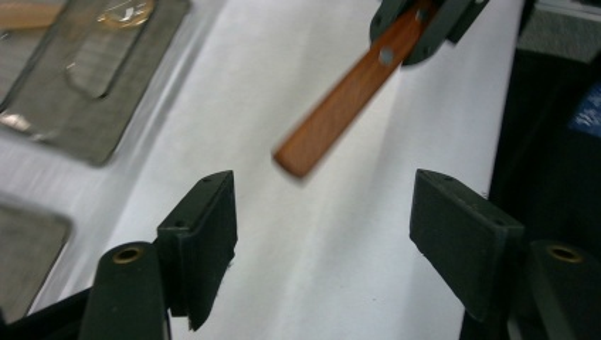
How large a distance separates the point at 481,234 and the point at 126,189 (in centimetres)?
20.3

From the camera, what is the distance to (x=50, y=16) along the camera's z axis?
0.227m

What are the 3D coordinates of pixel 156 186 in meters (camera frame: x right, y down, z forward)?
(-0.094, 0.010, 0.200)

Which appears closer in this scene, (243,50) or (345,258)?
(345,258)

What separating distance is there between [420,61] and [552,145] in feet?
0.503

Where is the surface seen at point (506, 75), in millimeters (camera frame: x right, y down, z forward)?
(144, -66, 213)

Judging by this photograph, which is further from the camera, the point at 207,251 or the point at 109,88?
the point at 109,88

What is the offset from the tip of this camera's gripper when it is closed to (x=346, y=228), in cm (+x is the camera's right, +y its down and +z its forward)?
(1.8, 2.8, 7.3)

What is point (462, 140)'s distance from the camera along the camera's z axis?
200 mm

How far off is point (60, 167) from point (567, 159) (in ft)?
1.142

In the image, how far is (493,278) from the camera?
0.067 m

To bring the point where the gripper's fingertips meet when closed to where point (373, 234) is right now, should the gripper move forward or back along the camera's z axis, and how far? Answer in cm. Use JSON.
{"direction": "forward", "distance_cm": 7.2}

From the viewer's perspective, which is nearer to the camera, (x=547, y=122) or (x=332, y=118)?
(x=332, y=118)

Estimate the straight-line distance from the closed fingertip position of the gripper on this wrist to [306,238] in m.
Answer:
0.080

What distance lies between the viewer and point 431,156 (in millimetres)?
198

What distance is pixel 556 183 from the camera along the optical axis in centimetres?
20.9

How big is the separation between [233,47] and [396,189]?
0.156 meters

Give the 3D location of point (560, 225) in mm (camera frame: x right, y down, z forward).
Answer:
(172, 37, 202)

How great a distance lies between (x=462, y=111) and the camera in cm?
20.7

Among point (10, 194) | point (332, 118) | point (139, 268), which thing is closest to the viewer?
point (139, 268)

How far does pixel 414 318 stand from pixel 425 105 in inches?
5.28

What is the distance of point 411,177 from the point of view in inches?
7.66

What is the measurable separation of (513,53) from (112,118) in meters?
0.280

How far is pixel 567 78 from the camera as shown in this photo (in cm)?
22.2

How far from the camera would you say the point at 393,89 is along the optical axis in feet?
0.701

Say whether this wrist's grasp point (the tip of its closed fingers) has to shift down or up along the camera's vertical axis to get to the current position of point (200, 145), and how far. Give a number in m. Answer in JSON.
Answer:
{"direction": "up", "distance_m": 0.024}

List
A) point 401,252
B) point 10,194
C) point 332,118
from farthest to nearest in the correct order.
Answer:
point 10,194 > point 401,252 > point 332,118
